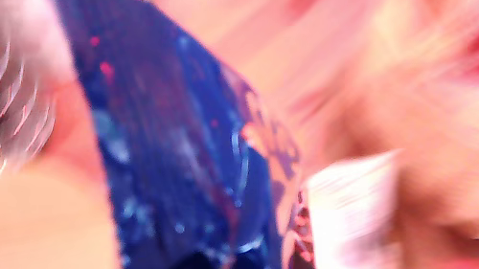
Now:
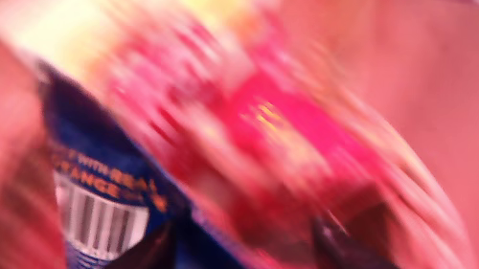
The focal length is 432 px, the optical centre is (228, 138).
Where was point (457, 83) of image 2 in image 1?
out of view
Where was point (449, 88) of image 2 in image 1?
out of view
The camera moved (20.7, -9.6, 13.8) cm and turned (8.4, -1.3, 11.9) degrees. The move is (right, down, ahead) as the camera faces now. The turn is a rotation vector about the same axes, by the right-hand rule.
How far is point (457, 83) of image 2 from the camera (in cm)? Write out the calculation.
Same point in image 1: out of view, so can't triangulate
Estimated depth: about 34.0 cm
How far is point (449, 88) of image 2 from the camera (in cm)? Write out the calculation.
Same point in image 1: out of view, so can't triangulate
Estimated depth: about 33.8 cm
